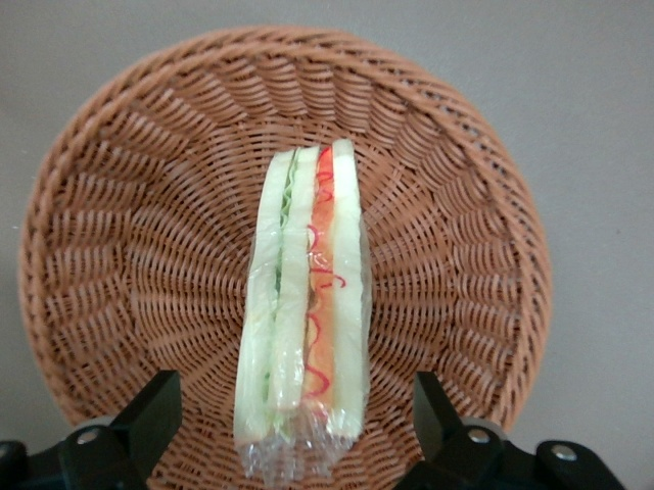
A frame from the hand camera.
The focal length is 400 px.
Input: Please report the distance between the lens and the basket at pixel column 123, row 255. Measure in cm.
Output: 26.0 cm
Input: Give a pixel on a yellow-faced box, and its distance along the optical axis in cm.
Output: Not in the image
Input: How far would I have to move to get from the sandwich at pixel column 305, row 311 to the surface at column 84, row 461 in a straight line? Measure in cm.
Output: 8.7 cm
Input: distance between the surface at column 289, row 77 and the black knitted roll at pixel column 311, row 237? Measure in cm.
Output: Not in frame
